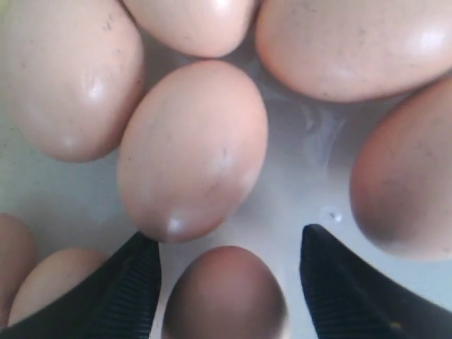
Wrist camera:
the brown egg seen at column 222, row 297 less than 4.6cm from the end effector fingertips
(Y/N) Y
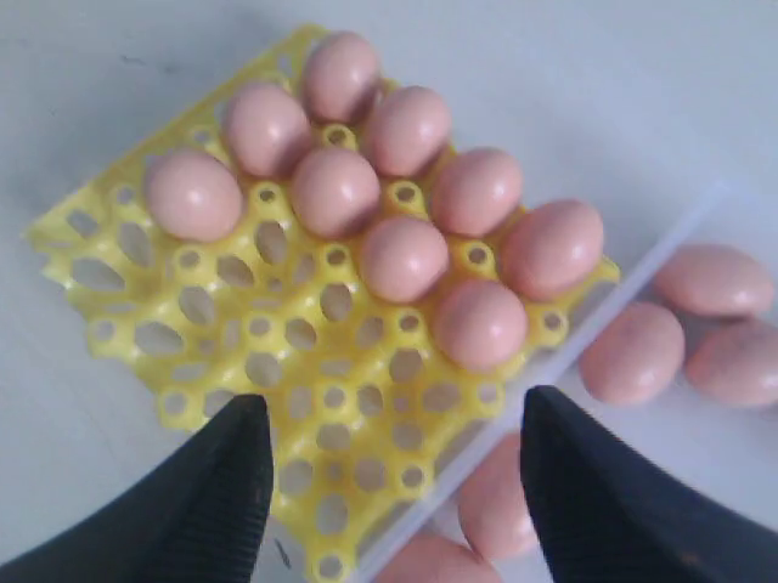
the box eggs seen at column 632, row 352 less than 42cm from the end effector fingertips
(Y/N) Y
